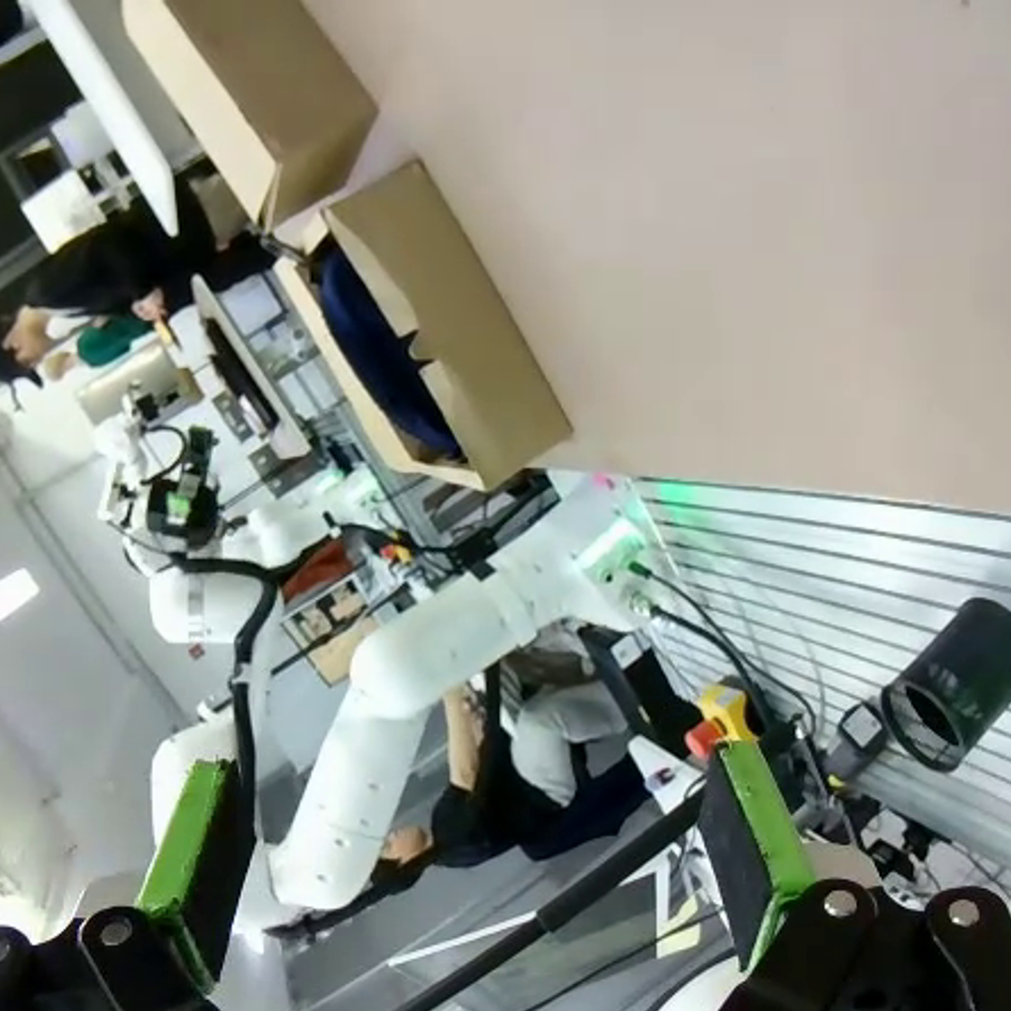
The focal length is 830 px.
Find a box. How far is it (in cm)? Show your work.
Location: (396, 228)
Opposite edges: (344, 200), (499, 483)
Size in pixels = √((499 − 344)² + (483 − 200)²) = 323 px
Real size ≈ 23.7 cm
Depth = focal length × real size / size in pixels = 830 × 23.7 / 323 = 60.9 cm
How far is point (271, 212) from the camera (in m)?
0.643
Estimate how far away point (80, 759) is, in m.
3.832
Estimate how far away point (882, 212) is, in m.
0.247
